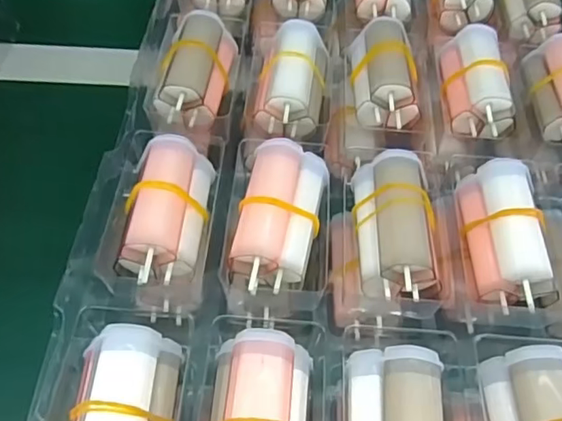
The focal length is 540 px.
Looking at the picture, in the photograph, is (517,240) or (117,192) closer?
(517,240)

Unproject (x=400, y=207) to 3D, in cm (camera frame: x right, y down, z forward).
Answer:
(5.3, -0.1, 23.6)

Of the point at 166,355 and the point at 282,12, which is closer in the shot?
the point at 166,355

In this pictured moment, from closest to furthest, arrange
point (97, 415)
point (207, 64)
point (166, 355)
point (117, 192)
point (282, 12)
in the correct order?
point (97, 415) < point (166, 355) < point (117, 192) < point (207, 64) < point (282, 12)

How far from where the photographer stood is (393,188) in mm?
242

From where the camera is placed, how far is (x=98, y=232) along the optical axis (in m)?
0.246

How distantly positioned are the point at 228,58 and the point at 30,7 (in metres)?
1.389

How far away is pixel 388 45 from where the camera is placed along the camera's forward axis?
303 millimetres

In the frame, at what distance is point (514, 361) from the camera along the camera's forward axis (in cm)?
20.1

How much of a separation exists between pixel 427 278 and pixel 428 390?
0.052 metres

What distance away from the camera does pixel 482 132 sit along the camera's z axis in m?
0.299

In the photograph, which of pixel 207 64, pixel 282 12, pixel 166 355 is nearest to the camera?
pixel 166 355

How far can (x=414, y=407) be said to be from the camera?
0.185 meters

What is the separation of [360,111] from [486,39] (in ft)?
0.286

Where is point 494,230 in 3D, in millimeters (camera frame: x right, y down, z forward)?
(96, 9, 240)

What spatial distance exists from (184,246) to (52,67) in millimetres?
255

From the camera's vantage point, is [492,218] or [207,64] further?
[207,64]

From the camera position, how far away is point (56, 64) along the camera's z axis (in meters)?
0.422

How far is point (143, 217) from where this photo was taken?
233 mm

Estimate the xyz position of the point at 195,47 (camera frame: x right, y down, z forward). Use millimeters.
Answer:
(-45, -87, 296)

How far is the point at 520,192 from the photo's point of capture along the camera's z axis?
247 mm

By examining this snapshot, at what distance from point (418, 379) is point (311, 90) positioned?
168 millimetres

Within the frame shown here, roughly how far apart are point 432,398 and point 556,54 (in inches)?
9.04
